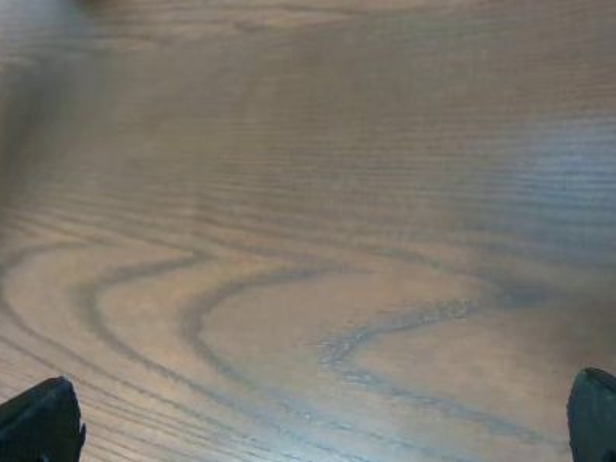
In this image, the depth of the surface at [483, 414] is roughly 8.6 in.
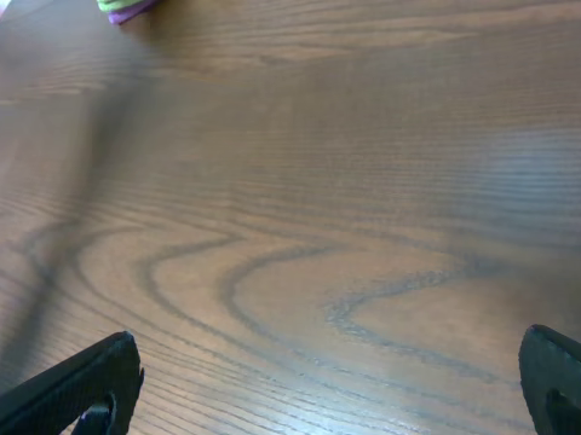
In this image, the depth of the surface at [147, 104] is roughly 18.2 in.
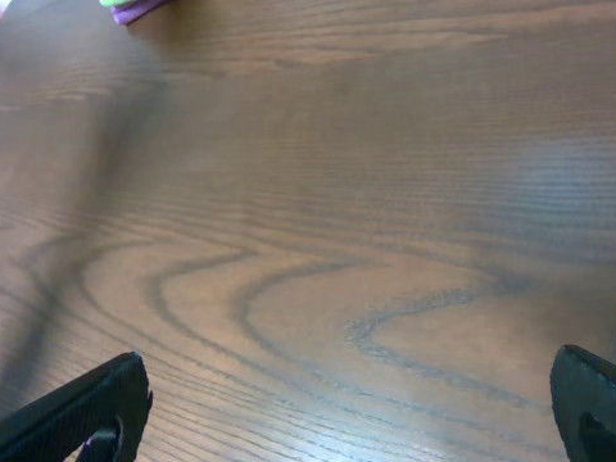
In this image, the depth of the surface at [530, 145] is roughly 9.7 in.
